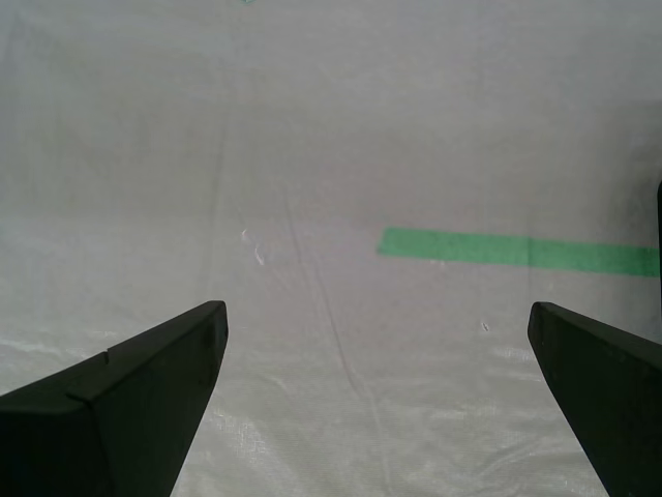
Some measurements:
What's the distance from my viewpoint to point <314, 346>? approximately 25.2 cm
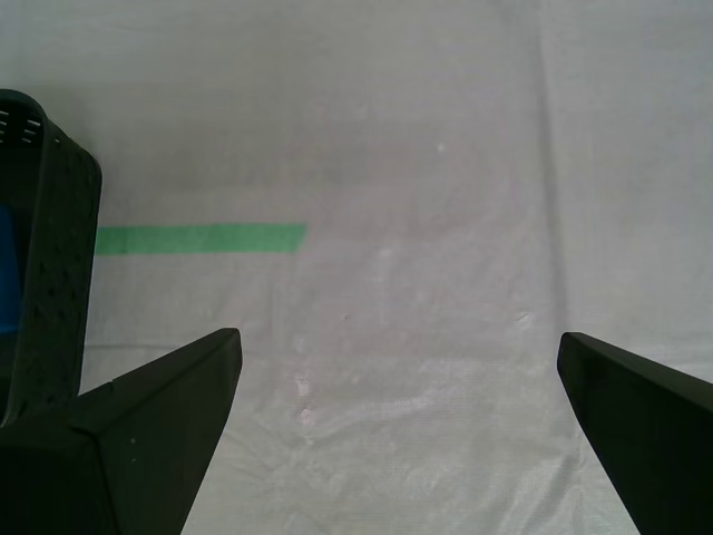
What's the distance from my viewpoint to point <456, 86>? approximately 34.2 cm
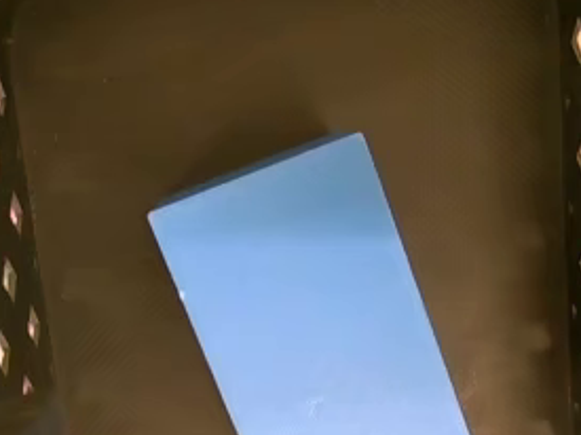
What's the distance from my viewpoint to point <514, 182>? approximately 19.2 cm
